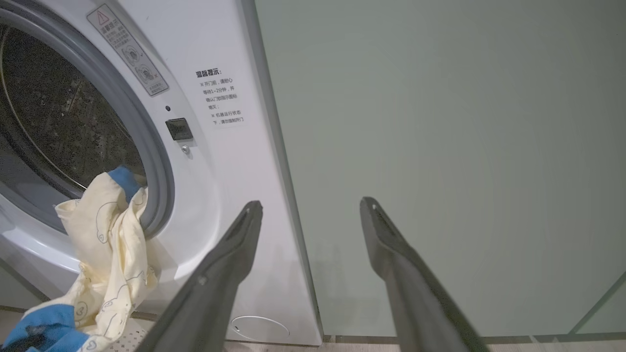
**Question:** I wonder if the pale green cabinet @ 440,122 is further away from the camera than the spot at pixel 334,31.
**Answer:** yes

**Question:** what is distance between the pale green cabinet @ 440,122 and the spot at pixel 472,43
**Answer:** Just about 0.063m.

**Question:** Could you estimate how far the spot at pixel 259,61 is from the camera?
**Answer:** 0.192m from the camera.

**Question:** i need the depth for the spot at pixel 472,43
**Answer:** Its depth is about 0.172m.

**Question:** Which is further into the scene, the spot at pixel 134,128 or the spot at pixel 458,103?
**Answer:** The more distant is the spot at pixel 134,128.

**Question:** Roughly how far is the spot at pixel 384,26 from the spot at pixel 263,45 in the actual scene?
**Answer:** I get 0.092m.

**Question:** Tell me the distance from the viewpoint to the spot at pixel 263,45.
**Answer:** Approximately 0.185m.

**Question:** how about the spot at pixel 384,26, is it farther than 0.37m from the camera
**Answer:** no

